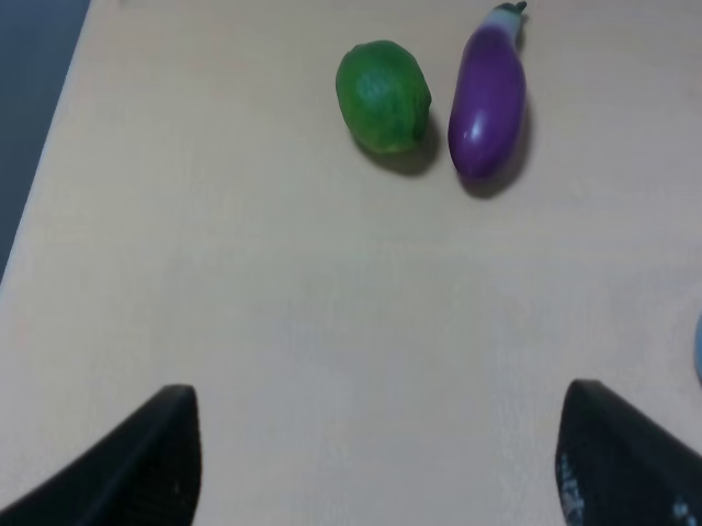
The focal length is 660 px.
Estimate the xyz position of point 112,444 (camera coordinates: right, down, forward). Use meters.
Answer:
(-0.036, 0.026, 0.099)

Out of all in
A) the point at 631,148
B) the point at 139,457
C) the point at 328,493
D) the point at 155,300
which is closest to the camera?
the point at 139,457

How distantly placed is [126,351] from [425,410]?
0.566 feet

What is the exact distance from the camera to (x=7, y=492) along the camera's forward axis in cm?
34.1

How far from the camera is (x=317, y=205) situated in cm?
43.9

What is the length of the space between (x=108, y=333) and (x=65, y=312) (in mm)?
30

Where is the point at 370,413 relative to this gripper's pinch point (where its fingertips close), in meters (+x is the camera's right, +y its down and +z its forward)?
(0.004, 0.051, 0.243)

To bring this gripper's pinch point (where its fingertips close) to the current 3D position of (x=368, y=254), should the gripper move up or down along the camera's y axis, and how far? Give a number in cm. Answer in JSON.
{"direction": "up", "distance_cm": 3.8}

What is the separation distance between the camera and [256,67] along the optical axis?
502 millimetres

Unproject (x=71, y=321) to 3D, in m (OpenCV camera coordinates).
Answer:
(-0.166, 0.032, 0.391)

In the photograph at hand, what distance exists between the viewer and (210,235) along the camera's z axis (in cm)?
42.5

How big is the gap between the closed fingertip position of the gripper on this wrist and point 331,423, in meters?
0.247

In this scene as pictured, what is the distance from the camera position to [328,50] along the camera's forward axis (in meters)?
0.514

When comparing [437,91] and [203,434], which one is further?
[437,91]

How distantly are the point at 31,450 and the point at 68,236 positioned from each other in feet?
0.445

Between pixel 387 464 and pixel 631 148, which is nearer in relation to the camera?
pixel 387 464

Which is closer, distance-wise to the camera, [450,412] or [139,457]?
[139,457]

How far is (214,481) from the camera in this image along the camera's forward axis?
115 mm

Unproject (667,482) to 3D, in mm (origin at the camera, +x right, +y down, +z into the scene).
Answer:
(40, 27, 86)

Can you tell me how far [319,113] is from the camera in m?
0.480

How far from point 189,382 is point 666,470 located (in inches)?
12.50

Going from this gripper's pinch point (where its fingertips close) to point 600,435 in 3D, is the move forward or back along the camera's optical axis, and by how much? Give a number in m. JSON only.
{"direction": "back", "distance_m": 0.022}

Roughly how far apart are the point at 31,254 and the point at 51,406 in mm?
103

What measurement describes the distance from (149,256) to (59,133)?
0.413ft

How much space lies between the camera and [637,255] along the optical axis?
1.389 ft

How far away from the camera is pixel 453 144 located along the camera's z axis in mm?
424

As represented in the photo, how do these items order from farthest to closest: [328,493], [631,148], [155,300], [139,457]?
1. [631,148]
2. [155,300]
3. [328,493]
4. [139,457]
